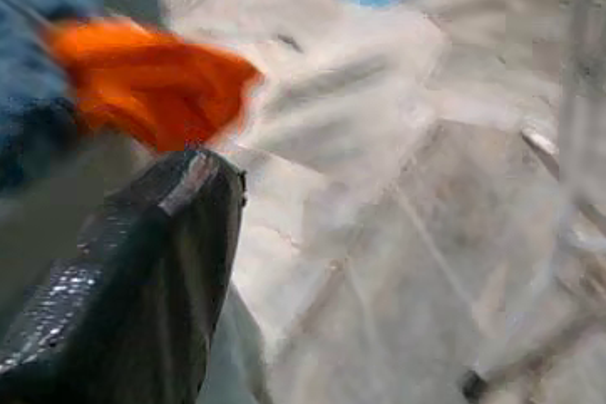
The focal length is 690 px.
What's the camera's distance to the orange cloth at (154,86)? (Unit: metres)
0.442 m

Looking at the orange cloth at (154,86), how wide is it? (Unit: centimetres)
7.3 cm

